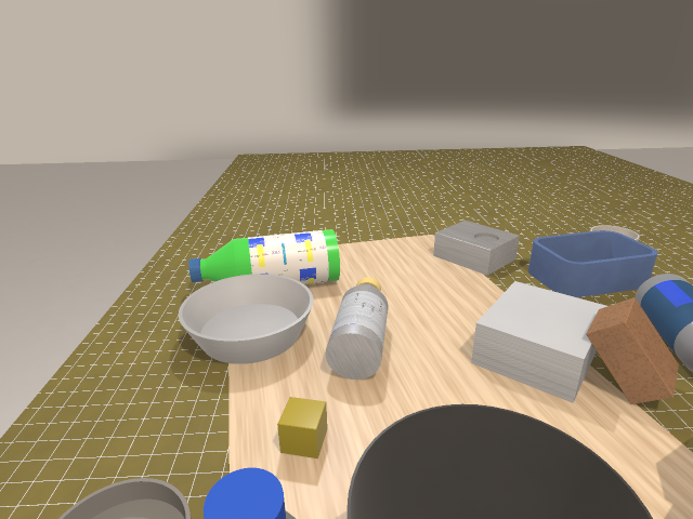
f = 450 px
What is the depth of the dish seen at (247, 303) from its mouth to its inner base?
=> 0.032 m
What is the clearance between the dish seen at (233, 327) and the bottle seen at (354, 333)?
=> 0.028 m
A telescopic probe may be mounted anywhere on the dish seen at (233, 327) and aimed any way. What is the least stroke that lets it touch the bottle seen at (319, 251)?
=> 0.004 m
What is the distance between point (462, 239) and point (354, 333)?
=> 0.298 m
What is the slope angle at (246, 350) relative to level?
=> 66°
